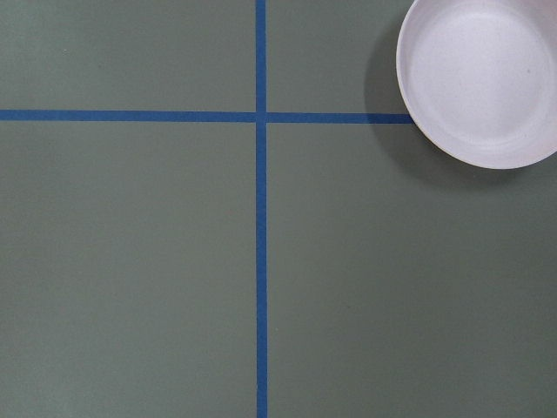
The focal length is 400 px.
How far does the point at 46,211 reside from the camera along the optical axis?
370 mm

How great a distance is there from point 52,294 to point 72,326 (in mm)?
35

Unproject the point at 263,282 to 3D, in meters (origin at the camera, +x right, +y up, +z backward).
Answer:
(-0.014, -0.068, -0.382)

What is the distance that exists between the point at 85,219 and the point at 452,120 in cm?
36.1

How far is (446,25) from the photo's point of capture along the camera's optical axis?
1.283 feet

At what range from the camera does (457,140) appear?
0.390m

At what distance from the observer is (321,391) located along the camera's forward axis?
1.256 ft

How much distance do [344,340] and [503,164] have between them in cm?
22.3

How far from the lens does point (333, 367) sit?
1.262ft

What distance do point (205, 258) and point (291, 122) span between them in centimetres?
15.3

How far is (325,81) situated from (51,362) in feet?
1.199

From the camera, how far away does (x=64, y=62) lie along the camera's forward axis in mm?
375

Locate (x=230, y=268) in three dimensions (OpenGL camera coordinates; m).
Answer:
(-0.045, -0.055, -0.380)

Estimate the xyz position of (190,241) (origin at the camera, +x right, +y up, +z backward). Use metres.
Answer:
(-0.083, -0.029, -0.379)

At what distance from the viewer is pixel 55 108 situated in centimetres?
37.3

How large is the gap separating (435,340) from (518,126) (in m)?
0.224

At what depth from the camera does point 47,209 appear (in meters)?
0.370

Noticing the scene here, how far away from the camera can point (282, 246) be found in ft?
1.262
